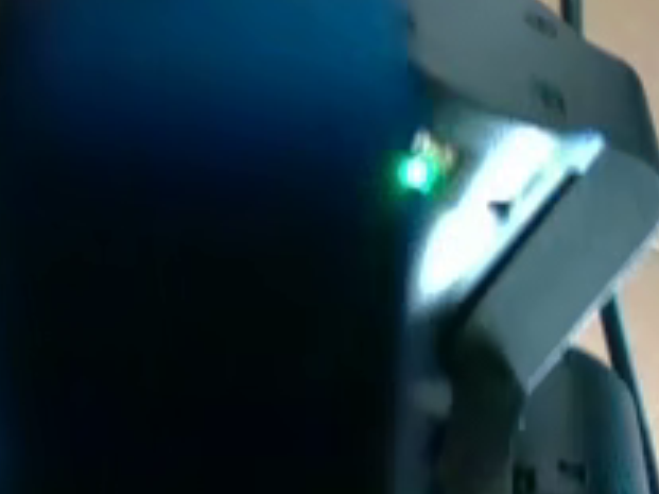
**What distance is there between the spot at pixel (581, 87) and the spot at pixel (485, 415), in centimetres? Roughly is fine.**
7 cm

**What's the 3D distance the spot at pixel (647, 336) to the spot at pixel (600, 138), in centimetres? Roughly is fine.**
81 cm

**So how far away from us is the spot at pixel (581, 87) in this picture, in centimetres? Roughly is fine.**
18 cm

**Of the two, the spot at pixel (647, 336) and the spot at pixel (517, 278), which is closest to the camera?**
The spot at pixel (517, 278)

